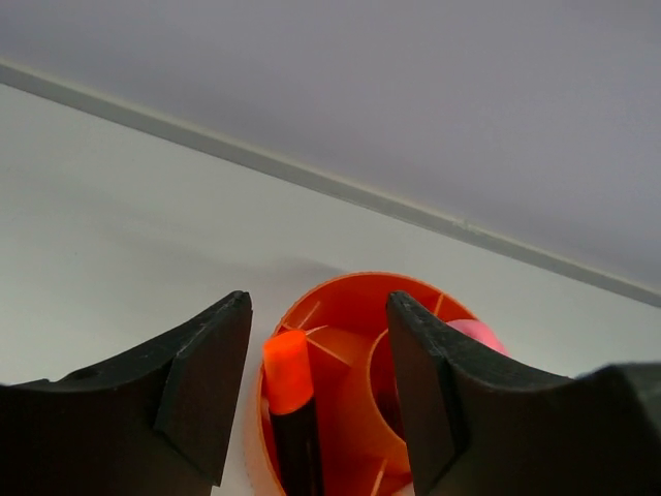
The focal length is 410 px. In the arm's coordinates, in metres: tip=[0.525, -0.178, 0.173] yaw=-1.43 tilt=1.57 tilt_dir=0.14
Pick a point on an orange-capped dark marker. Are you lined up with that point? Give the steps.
Orange-capped dark marker: pixel (287, 377)
Where the gripper would land, going straight down: (287, 350)
Offset right in the image ≈ 0.003 m
Offset up in the image ≈ -0.009 m
Image right, in the arm's axes = (cos(yaw), sin(yaw)) = (cos(-1.43), sin(-1.43)) = (0.140, -0.990)
Image up, in the arm's axes = (-sin(yaw), cos(yaw)) = (0.990, 0.140)
Move = offset right * image right + offset up * image up = 0.003 * (0.140, -0.990) + (-0.009) * (0.990, 0.140) = (-0.008, -0.004) m
Target = tip + move = (0.525, -0.178) + (-0.008, -0.004) = (0.517, -0.182) m
Distance to move = sqrt((-0.008)^2 + (-0.004)^2) = 0.009 m
Lined up (within 0.02 m)? 0.009 < 0.02, so yes
